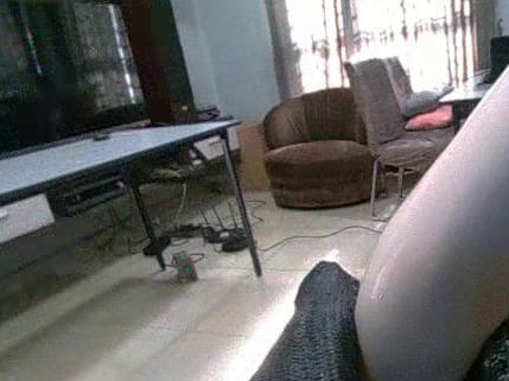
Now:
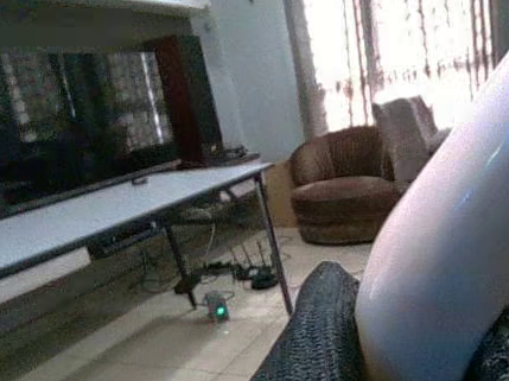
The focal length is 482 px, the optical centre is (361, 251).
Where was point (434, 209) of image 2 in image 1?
moved
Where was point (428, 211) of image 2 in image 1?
moved
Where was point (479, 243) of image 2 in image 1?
moved
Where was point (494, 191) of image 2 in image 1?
moved
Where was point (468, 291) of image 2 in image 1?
moved
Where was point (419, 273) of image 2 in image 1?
moved
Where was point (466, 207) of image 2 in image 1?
moved
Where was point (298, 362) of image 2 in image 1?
on the gripper
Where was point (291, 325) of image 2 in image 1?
on the gripper
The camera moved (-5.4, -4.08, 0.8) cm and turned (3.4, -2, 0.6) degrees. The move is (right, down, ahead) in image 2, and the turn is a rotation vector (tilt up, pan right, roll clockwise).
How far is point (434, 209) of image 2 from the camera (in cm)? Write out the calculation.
In image 1: it moved, so can't triangulate
Estimated depth ~ 7.1 cm
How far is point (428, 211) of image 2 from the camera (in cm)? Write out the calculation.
In image 1: it moved, so can't triangulate
Estimated depth ~ 7.2 cm
